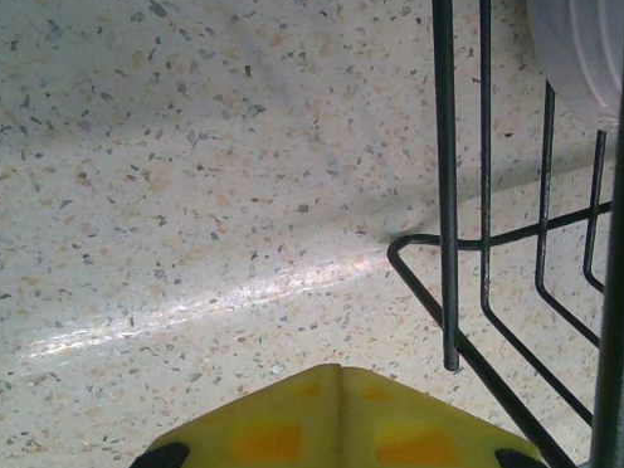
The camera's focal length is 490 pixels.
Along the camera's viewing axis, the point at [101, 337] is 160 millimetres out.
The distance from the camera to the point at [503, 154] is 188 millimetres.
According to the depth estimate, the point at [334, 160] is 165 millimetres from the camera.
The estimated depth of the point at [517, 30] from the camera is 172 millimetres.
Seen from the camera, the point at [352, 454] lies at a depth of 62 millimetres.
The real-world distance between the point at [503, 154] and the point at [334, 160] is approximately 72 millimetres.
